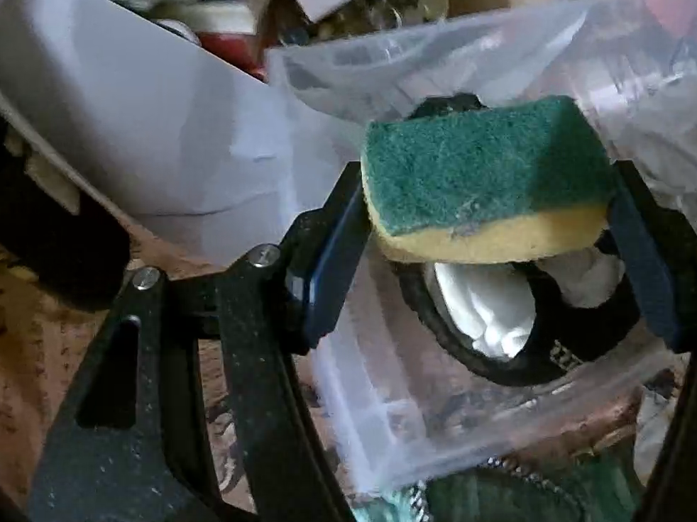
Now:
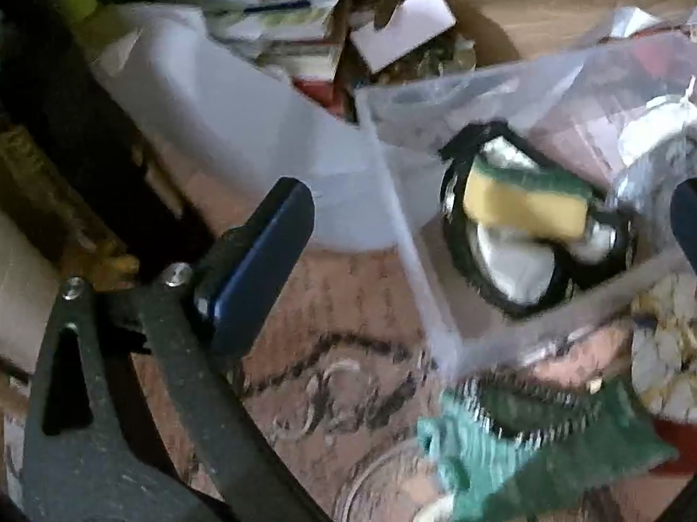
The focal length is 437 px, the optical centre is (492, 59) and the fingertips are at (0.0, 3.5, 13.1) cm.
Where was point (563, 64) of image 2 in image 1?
[561, 15]
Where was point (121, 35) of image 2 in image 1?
out of view
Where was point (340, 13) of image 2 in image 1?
out of view
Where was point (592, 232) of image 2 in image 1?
[590, 256]
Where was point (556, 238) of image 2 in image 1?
[538, 262]
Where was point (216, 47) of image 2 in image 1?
out of view
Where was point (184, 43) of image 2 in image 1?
out of view
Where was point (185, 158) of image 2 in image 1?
[72, 140]
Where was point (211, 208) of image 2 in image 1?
[115, 200]
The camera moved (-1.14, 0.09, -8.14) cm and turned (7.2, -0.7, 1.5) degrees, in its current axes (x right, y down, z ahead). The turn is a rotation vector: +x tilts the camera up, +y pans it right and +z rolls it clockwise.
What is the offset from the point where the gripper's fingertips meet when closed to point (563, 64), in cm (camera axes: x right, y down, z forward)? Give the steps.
Match in image 1: (561, 15)
Lens distortion: small
With the camera's turn undone = (561, 15) rotated by (-7.2, 0.7, -1.5) degrees = (566, 68)
Disparity in y = 68 − 64 = 4 px, too small to triangulate
Depth by eye ≈ 30.2 cm
Right of the camera = (x − centre x) × depth / focal length = (563 − 492) × 30.2 / 437 = 4.9 cm
Down from the camera = (y − centre y) × depth / focal length = (64 − 59) × 30.2 / 437 = 0.3 cm
From the fingertips = (right, down, depth) − fingertips = (4.9, 0.3, 30.2) − (0.0, 3.5, 13.1) = (4.9, -3.2, 17.1) cm
Between the fingers? no
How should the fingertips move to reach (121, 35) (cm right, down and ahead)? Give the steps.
Match in image 1: out of view, so can't triangulate
Depth by eye ≈ 17.4 cm
Right of the camera ≈ -20.3 cm
Down from the camera ≈ -1.3 cm
From the fingertips = (right, down, depth) − fingertips = (-20.3, -1.3, 17.4) − (0.0, 3.5, 13.1) = (-20.3, -4.8, 4.3) cm
Between the fingers? no
